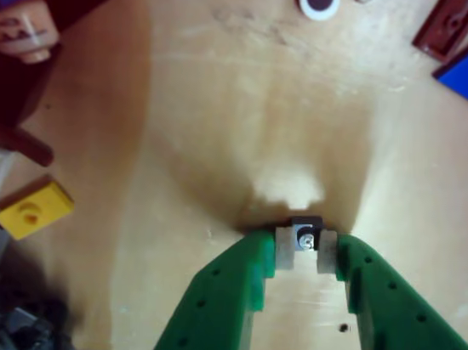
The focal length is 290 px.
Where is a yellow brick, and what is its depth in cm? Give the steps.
Position in the image: (49, 204)
Edge pixels: (26, 197), (43, 226)
Span in the image = √((43 - 26)² + (226 - 197)²) = 34 px
Actual span ≈ 1.1 cm
Depth = focal length · actual span / span in the image = 290 · 1.1 / 34 = 9.4 cm
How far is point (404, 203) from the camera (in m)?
0.107
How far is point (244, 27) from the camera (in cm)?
8.2
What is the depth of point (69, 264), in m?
0.113
